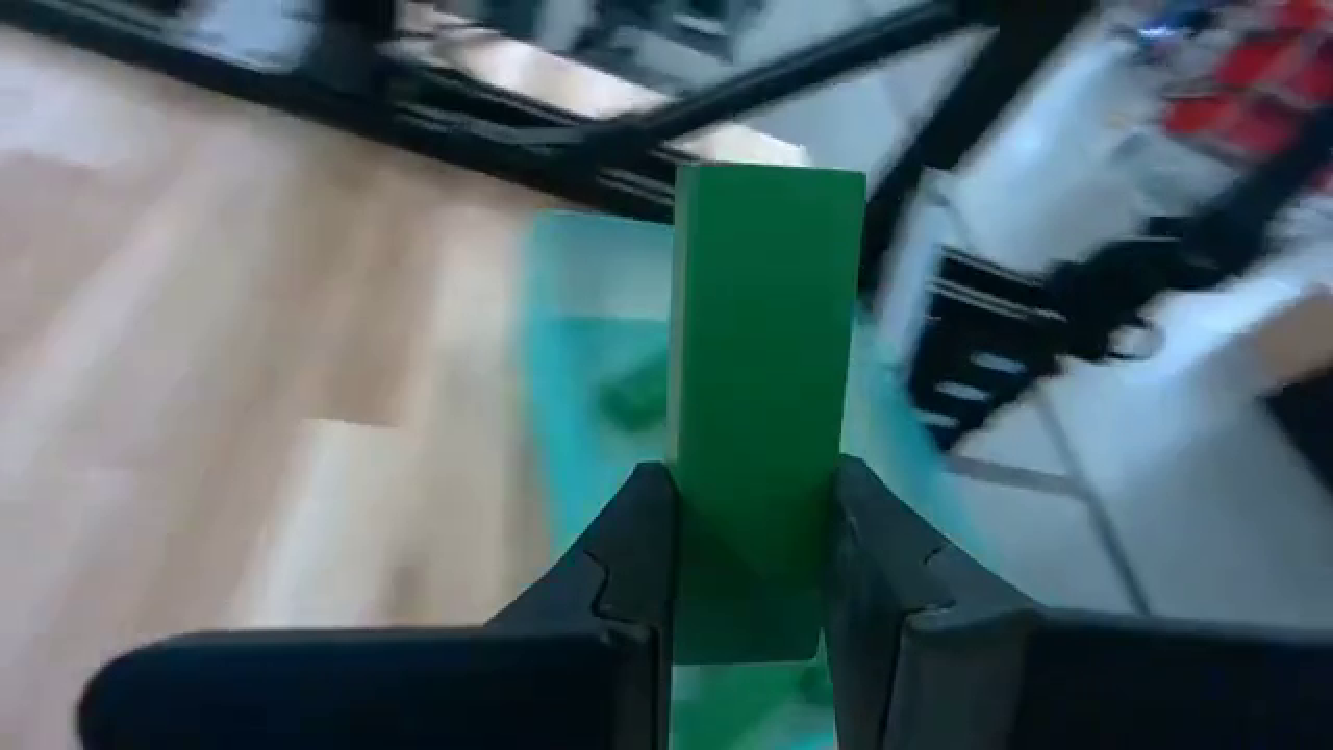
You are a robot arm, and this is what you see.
What would you say the width of the green block at pixel (765,217) is?
Close to 2.5 centimetres.
What's the range from the camera to the green block at pixel (765,217)?
Close to 9.0 centimetres.
In the real world, how long is the green block at pixel (765,217)?
Estimated 7.3 centimetres.
